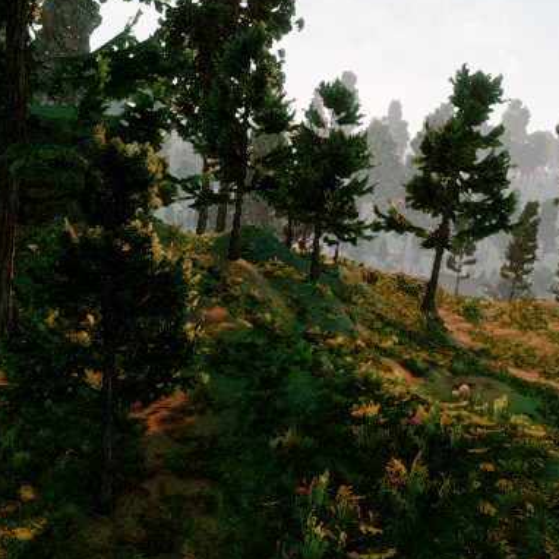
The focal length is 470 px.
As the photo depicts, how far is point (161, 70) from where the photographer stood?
29.6 feet

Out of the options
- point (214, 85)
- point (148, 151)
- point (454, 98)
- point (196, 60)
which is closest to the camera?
point (148, 151)

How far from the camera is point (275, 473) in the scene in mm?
5419

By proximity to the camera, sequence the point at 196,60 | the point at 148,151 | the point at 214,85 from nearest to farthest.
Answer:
the point at 148,151 < the point at 214,85 < the point at 196,60

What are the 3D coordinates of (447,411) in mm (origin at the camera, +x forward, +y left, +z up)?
(5916, -2075, -1600)

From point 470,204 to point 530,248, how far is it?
55809mm

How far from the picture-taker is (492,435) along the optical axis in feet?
17.9

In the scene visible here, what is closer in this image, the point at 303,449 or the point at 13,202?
the point at 303,449

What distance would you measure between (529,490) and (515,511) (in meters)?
0.27

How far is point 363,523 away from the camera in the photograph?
4422 mm

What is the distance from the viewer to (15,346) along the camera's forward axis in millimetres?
4032

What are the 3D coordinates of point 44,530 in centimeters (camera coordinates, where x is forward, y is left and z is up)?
(456, 214, -226)

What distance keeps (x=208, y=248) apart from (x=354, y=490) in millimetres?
14939

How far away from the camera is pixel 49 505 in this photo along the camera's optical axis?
491 centimetres

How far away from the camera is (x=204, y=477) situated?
545 cm

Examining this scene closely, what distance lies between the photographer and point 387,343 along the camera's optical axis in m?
13.6

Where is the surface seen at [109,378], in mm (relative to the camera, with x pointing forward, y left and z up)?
(4638, 1630, -920)

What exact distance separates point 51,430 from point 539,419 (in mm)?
10460

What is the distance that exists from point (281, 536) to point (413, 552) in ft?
3.70

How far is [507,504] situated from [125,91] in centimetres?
827

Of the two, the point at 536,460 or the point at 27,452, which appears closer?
the point at 536,460

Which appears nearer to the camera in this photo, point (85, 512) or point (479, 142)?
point (85, 512)

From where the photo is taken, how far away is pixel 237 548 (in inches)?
168
